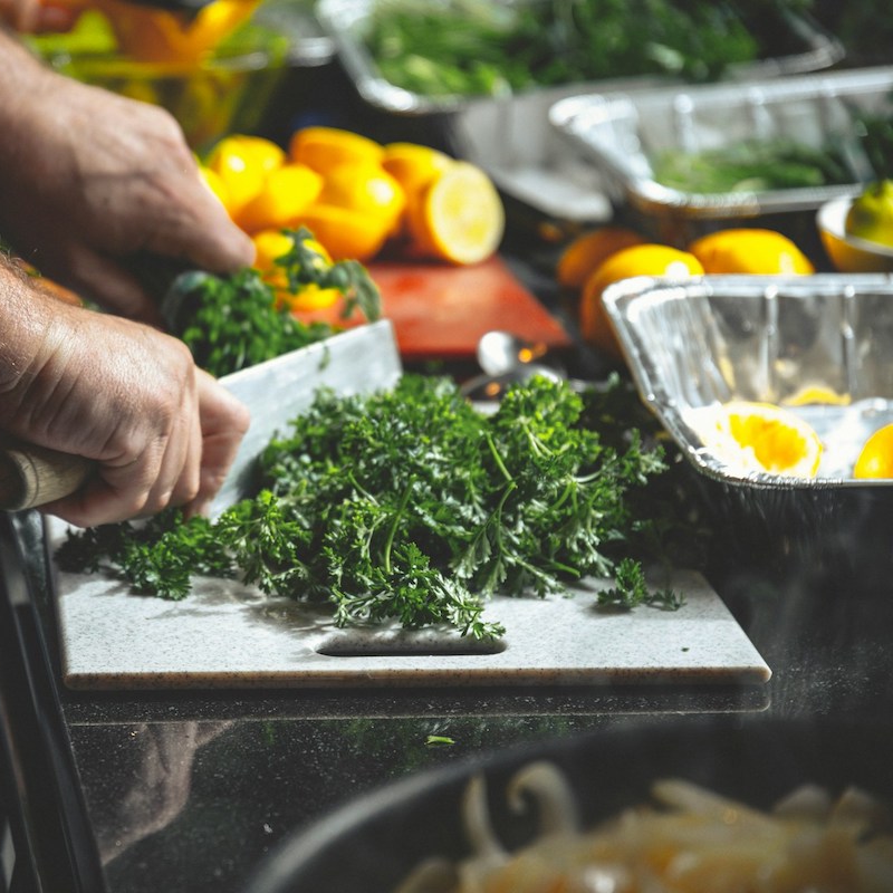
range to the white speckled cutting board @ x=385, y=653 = 82 cm
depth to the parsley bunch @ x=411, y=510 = 85 cm
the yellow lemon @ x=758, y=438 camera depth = 91 cm
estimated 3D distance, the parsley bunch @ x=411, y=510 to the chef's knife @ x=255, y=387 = 11 cm
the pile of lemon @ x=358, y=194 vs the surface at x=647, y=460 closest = The surface at x=647, y=460
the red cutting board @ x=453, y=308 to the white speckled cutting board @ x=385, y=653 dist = 40 cm
